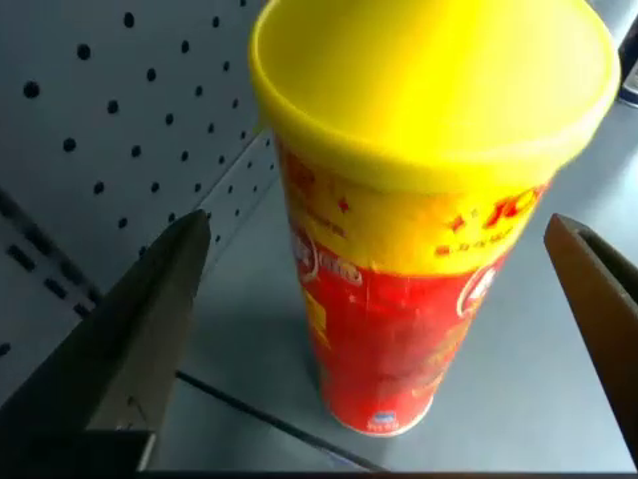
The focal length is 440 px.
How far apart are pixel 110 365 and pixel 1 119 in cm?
12.5

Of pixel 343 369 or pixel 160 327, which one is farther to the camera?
pixel 343 369

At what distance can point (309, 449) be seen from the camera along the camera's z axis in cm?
23.5

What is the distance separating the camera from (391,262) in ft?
0.318

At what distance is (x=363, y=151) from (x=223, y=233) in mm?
251

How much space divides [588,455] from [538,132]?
0.226 meters

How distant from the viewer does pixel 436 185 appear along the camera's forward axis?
73mm

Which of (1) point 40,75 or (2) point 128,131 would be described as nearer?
(1) point 40,75

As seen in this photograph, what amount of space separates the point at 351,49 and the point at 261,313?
227mm

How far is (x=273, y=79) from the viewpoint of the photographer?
0.080m

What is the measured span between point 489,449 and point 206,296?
7.62 inches

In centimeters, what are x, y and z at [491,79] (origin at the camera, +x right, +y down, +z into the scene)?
(2.9, -2.7, 7.4)

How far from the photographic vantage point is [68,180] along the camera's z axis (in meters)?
0.188

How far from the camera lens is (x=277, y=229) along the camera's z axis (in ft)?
1.073

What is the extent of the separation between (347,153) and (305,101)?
12mm

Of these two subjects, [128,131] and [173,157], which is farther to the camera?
[173,157]

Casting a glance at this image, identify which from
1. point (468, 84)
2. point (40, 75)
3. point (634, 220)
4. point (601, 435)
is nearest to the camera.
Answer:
point (468, 84)

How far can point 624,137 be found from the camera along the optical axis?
1.194 ft

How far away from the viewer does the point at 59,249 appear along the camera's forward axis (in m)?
0.197

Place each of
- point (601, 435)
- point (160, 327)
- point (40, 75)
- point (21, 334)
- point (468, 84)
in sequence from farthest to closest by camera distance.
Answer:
point (601, 435), point (21, 334), point (40, 75), point (160, 327), point (468, 84)

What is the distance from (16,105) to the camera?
161 millimetres

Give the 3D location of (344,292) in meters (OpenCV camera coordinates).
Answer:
(0.007, 0.014, 0.118)

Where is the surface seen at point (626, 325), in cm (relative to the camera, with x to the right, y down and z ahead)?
(6.3, 1.8, 8.6)
